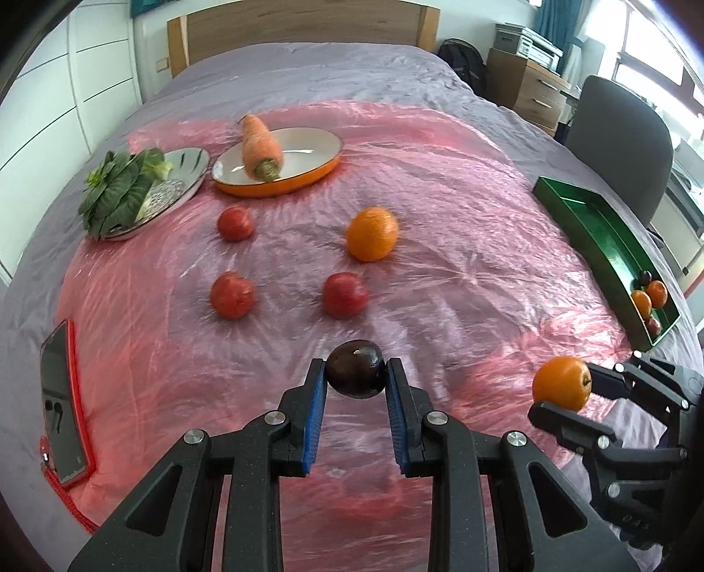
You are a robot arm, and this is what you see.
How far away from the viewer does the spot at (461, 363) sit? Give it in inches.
approximately 6.6 in
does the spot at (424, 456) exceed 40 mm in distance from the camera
yep
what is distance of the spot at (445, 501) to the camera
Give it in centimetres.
approximately 4.7 cm
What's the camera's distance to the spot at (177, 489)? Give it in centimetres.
approximately 4.3 cm
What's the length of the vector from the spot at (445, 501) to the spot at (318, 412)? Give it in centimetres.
approximately 5.7 cm
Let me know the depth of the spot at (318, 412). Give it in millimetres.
approximately 92 mm
